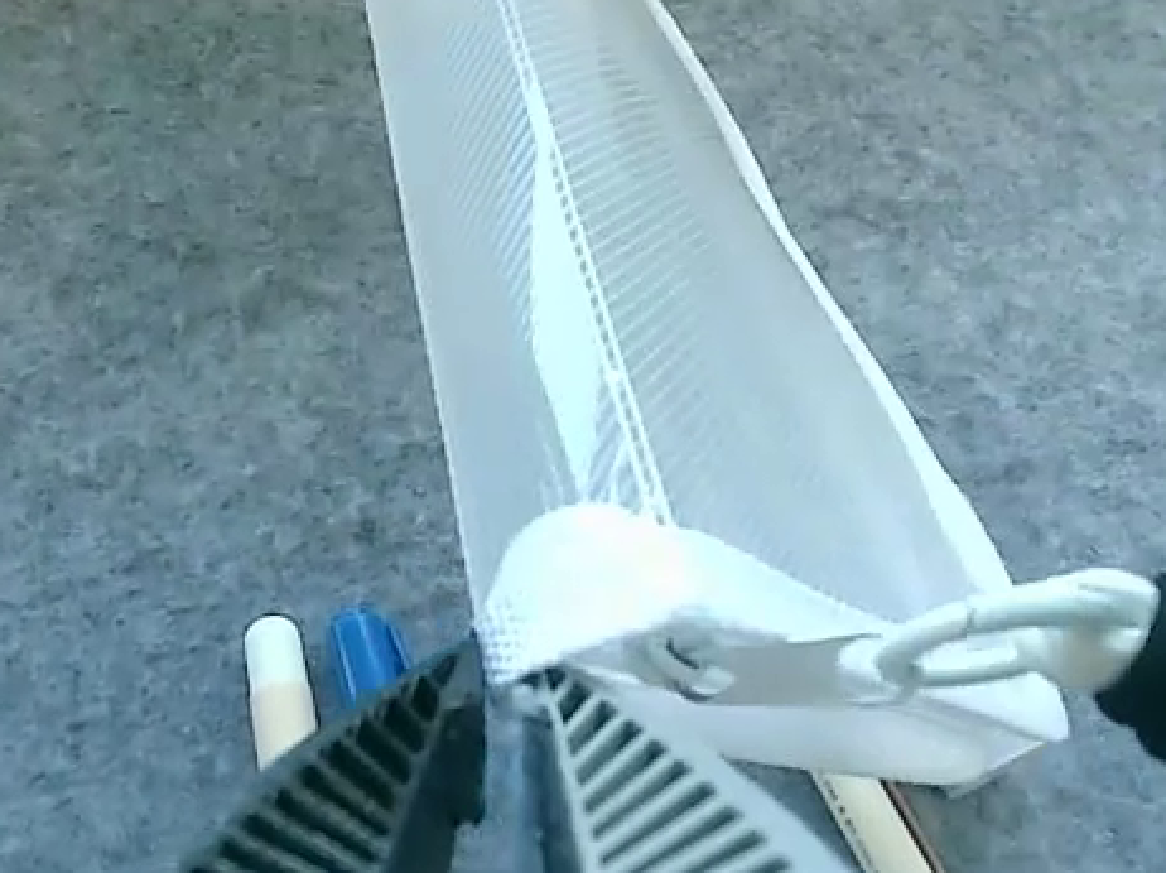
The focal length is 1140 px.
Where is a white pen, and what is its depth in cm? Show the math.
Pixel: (278, 685)
Edge pixels: (248, 694), (308, 685)
Apparent span = √((308 - 248)² + (694 - 685)²) = 61 px
Real span ≈ 1.2 cm
Depth = focal length · real span / apparent span = 1140 · 1.2 / 61 = 22.4 cm
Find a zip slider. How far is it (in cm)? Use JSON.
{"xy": [687, 654], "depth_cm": 12.4}
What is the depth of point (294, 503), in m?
0.253
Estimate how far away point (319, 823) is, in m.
0.098
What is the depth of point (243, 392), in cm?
26.8
